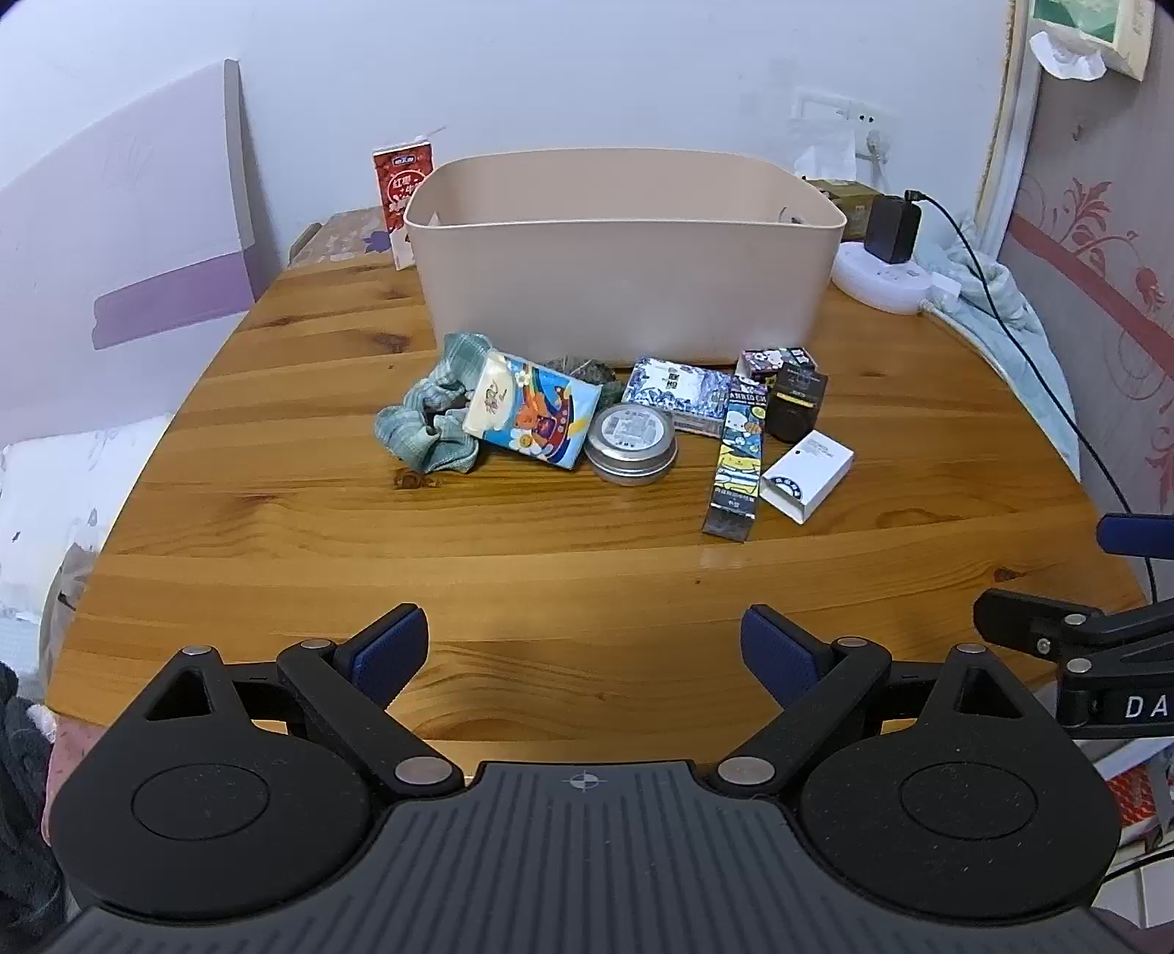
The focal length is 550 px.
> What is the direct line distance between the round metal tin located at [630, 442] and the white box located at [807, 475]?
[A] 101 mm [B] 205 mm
A
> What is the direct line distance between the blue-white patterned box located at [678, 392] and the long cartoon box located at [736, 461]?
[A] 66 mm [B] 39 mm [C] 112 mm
A
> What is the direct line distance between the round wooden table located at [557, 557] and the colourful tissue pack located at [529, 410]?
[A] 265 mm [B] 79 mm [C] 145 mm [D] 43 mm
B
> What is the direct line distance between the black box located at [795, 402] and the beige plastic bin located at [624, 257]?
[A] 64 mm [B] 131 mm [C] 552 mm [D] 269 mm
B
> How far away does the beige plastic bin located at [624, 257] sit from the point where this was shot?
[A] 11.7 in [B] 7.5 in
A
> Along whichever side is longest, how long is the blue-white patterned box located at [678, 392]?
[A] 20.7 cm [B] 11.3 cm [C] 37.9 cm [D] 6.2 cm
D
